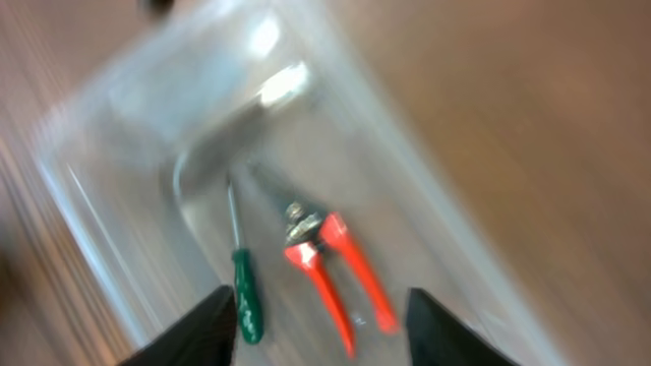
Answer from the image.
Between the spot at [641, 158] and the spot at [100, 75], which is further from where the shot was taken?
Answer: spot at [100, 75]
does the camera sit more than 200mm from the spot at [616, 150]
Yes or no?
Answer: yes
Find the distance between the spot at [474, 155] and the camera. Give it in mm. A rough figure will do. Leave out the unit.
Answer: 269
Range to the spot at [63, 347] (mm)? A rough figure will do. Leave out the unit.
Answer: 295
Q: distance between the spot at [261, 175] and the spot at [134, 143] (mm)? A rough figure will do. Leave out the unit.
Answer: 124
